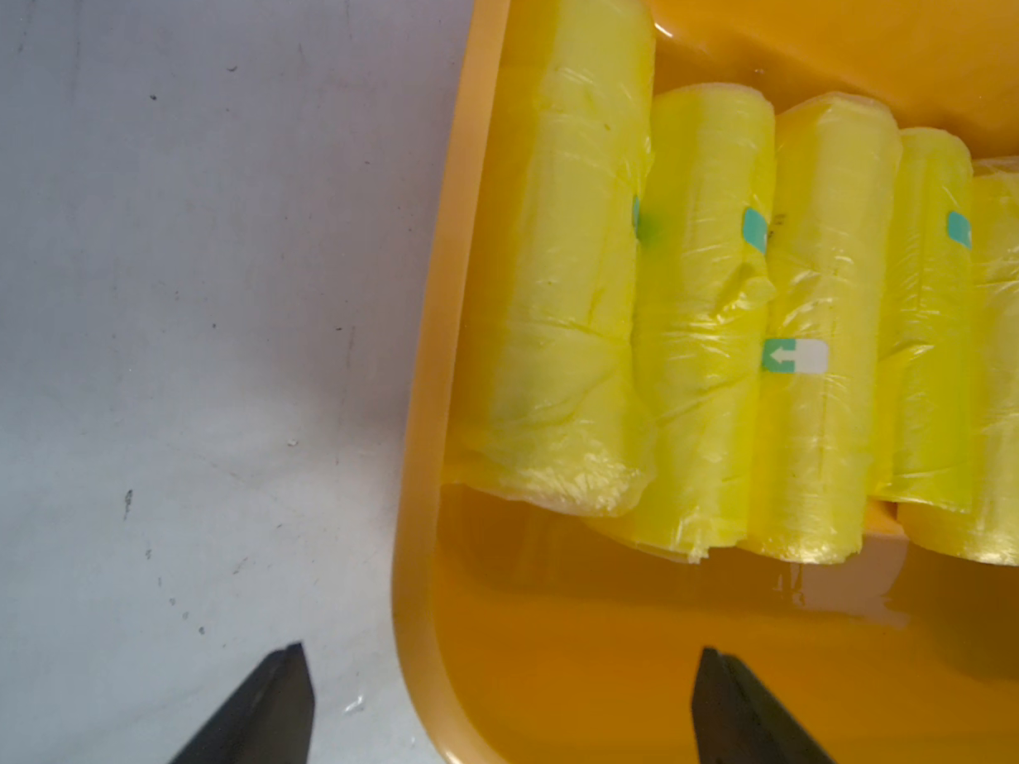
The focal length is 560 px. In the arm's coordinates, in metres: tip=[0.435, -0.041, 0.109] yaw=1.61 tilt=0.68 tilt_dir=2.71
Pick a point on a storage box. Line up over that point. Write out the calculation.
Storage box: at (421, 484)
Going straight down, the gripper lands at: (432, 576)
Error right in the picture ≈ -0.016 m
Error up in the picture ≈ 0.032 m
Picture right, in the arm's axes = (cos(yaw), sin(yaw)) = (cos(1.61), sin(1.61)) = (-0.039, 0.999)
Picture up, in the arm's axes = (-sin(yaw), cos(yaw)) = (-0.999, -0.039)
Move = error right × picture right + error up × picture up = -0.016 × (-0.039, 0.999) + 0.032 × (-0.999, -0.039) = (-0.031, -0.017) m
Goal = tip + move = (0.435, -0.041) + (-0.031, -0.017) = (0.404, -0.058) m
Length of the move = √((-0.031)² + (-0.017)²) = 0.035 m
Already lined up (within 0.02 m)? 0.035 ≥ 0.02, so no
